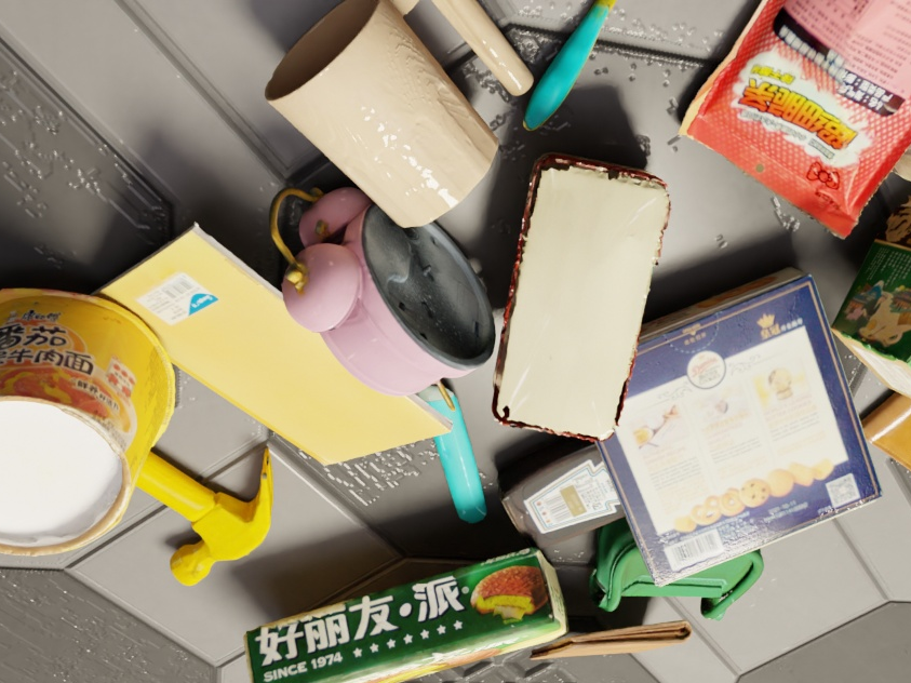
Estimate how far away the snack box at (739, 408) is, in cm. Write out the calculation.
Opposite edges: (602, 460), (842, 366)
Actual size across the view ~ 18.6 cm
Size in the image = sqrt((842 - 602)**2 + (460 - 366)**2) = 258 px
Focal length ~ 990 px
Distance = focal length * actual size / size in the image = 990 * 18.6 / 258 = 71.4 cm
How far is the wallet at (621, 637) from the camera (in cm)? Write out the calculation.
Opposite edges: (532, 653), (691, 632)
Actual size across the view ~ 14.0 cm
Size in the image = sqrt((691 - 532)**2 + (653 - 632)**2) = 160 px
Distance = focal length * actual size / size in the image = 990 * 14.0 / 160 = 86.6 cm
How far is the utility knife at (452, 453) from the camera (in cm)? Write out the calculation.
Opposite edges: (434, 385), (478, 521)
Actual size across the view ~ 11.0 cm
Size in the image = sqrt((478 - 434)**2 + (521 - 385)**2) = 143 px
Distance = focal length * actual size / size in the image = 990 * 11.0 / 143 = 76.2 cm
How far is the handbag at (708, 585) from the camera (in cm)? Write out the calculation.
Opposite edges: (596, 546), (762, 572)
Actual size across the view ~ 14.0 cm
Size in the image = sqrt((762 - 596)**2 + (572 - 546)**2) = 168 px
Distance = focal length * actual size / size in the image = 990 * 14.0 / 168 = 82.5 cm
